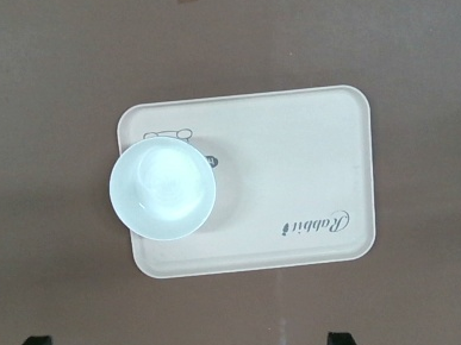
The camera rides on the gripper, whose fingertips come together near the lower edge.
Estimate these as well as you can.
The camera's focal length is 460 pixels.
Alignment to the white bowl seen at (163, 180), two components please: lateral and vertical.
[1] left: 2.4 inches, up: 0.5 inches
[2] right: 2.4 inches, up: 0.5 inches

1

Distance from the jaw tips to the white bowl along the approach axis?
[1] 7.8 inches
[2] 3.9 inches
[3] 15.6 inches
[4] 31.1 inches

3

